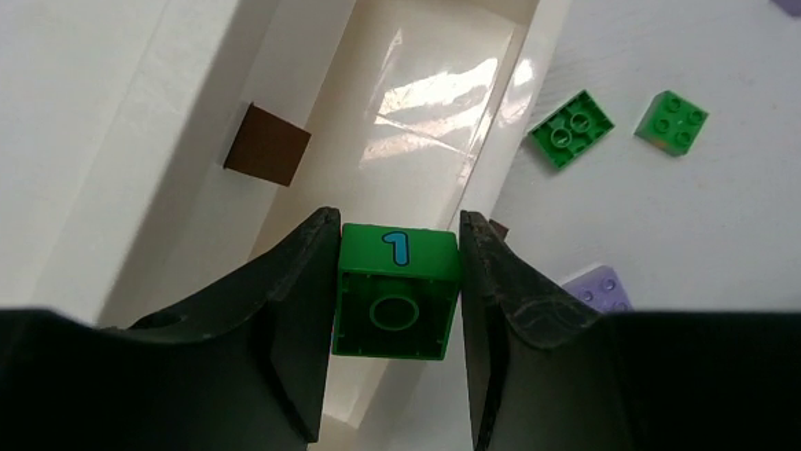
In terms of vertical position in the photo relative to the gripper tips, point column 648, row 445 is further down.
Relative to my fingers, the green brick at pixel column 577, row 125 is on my right.
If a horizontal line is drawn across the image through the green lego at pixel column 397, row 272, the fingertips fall above it.
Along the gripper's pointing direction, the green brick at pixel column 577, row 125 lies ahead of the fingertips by 16.4 cm.
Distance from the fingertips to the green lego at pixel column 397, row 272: 2.3 cm.
